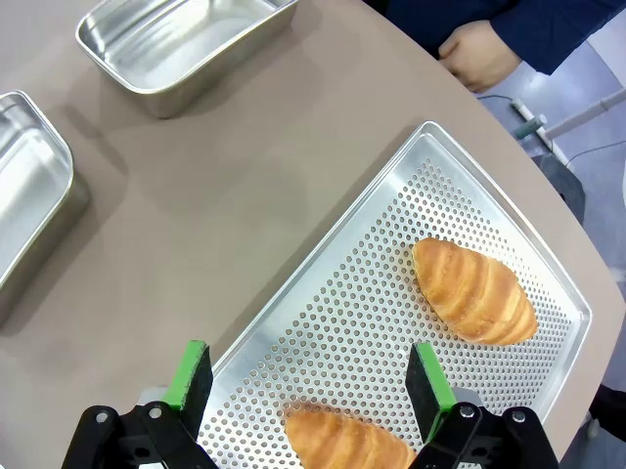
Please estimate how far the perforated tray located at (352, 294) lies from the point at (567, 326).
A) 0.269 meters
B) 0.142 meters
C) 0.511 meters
A)
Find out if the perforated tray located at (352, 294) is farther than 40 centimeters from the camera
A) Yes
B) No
B)
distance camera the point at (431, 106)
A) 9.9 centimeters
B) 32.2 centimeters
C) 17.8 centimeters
B)
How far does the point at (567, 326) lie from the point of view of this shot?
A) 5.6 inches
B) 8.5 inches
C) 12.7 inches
C)
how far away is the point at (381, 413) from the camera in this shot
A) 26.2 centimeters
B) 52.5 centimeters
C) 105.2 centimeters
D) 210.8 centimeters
A)
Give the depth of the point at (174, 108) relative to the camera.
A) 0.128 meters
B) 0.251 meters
B)
